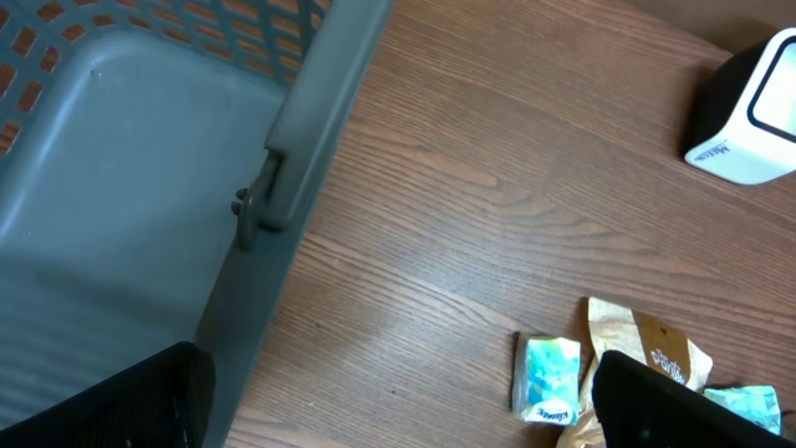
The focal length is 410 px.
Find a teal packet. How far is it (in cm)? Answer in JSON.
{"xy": [549, 356], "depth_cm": 35.5}
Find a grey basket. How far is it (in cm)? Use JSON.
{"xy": [153, 86], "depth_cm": 34.8}
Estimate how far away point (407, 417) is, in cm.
36.5
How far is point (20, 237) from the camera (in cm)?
31.9
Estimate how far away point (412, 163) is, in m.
0.397
